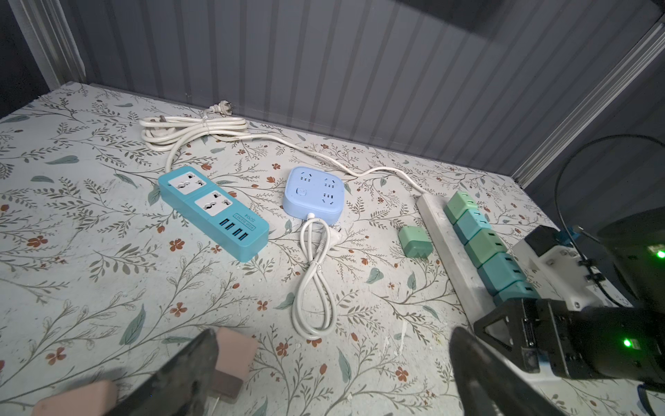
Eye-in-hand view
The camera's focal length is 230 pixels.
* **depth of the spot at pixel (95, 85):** 48.7 centimetres.
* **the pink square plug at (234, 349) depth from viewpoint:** 21.1 centimetres.
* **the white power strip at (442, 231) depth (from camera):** 40.4 centimetres.
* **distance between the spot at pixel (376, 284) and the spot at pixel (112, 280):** 30.7 centimetres.
